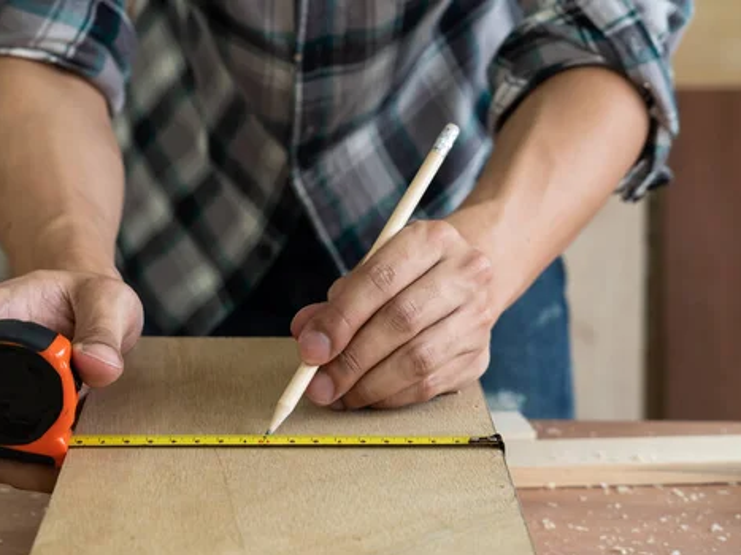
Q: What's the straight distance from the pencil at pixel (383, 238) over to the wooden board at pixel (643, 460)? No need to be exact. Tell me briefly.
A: roughly 20 cm
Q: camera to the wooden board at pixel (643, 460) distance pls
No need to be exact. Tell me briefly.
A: Roughly 84 cm.
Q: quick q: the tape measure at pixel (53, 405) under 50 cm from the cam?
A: no
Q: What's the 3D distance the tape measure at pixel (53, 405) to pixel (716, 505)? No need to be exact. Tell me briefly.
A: Roughly 35 cm in a straight line.
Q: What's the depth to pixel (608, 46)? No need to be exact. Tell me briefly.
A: 88 cm.
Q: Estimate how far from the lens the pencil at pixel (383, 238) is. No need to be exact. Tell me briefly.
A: 76 cm.
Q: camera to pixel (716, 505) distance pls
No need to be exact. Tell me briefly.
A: Depth: 82 cm.
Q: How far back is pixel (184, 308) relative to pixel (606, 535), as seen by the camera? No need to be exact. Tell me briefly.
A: Roughly 26 cm.
